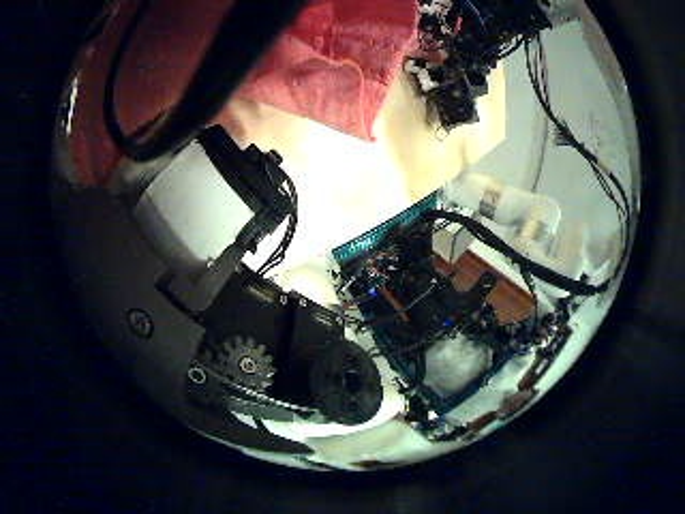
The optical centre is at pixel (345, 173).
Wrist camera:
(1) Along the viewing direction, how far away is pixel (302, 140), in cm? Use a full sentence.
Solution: Pixel (302, 140) is at a depth of 19.4 cm.
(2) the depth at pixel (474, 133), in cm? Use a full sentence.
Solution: The depth of pixel (474, 133) is 34.3 cm.
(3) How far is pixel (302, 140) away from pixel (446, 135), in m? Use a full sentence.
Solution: distance from pixel (302, 140) to pixel (446, 135) is roughly 0.283 m
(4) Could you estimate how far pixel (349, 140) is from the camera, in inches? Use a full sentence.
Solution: The z-distance from the camera to pixel (349, 140) is 8.6 in.
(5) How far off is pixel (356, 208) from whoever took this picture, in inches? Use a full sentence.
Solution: Pixel (356, 208) sits 10.3 in from the camera.
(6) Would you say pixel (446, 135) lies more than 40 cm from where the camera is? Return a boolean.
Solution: False
